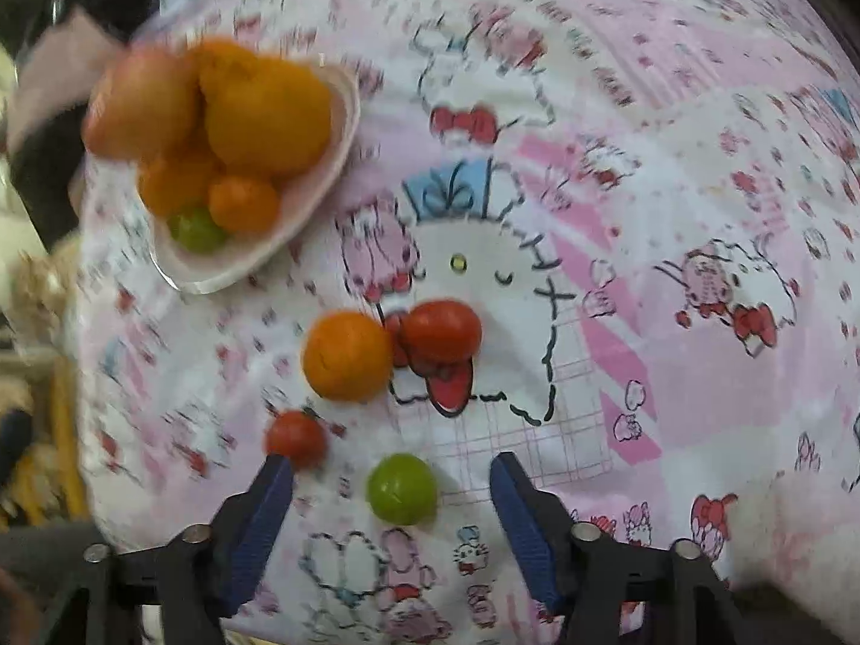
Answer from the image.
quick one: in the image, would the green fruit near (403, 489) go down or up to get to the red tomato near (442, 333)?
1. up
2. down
1
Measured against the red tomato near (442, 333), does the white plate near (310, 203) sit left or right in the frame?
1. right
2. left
2
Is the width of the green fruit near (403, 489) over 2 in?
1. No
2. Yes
1
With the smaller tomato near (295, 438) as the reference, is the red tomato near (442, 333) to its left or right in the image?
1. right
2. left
1
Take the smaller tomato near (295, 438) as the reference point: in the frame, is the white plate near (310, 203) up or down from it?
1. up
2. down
1
